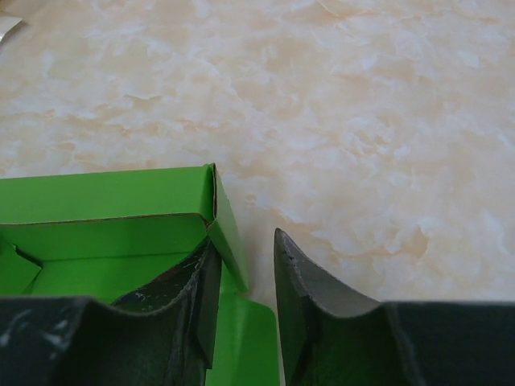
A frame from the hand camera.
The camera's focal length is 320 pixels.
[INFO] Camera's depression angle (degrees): 68
